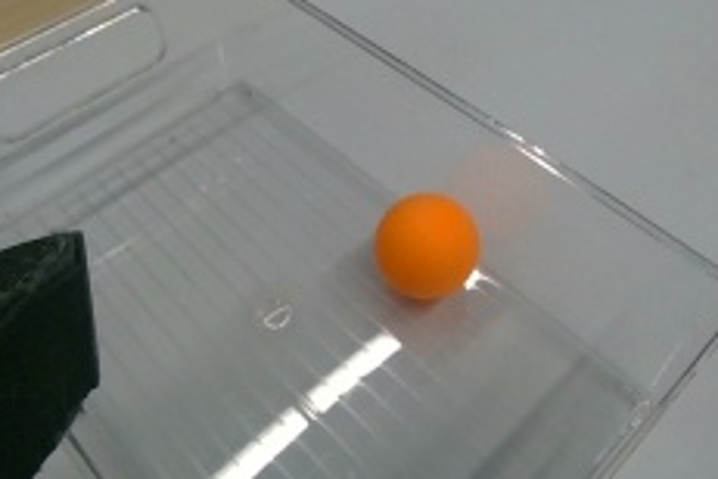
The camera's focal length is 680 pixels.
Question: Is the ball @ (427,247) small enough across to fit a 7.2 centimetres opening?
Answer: yep

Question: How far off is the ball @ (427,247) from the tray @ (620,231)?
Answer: 10.1 centimetres

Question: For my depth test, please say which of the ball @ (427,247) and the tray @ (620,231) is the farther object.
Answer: the tray

